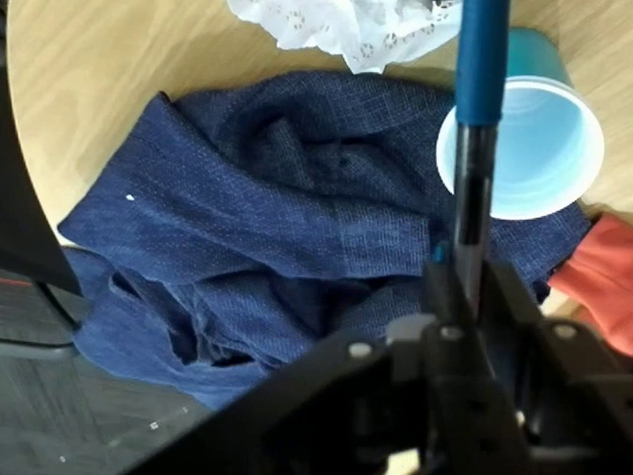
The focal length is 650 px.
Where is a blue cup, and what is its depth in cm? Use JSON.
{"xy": [547, 147], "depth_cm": 44.4}
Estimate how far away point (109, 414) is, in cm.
246.4
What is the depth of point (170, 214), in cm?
53.6
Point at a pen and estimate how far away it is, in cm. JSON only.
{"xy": [483, 33], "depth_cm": 15.2}
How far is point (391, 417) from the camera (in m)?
0.123
